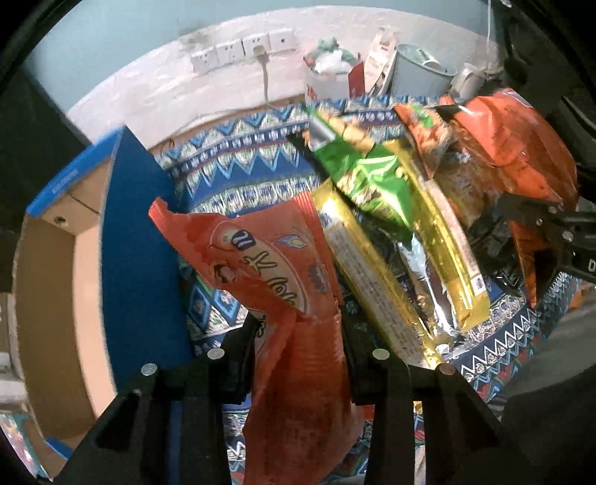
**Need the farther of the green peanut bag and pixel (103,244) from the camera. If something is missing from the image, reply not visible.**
The green peanut bag.

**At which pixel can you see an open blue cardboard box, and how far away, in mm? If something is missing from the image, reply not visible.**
(130,238), 138 millimeters

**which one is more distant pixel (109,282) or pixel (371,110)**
Pixel (371,110).

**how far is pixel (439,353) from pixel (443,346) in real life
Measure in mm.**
Roughly 7 millimeters.

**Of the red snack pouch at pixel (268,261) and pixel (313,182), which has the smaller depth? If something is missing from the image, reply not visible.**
The red snack pouch at pixel (268,261).

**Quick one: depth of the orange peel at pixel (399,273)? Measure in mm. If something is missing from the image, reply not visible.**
not visible

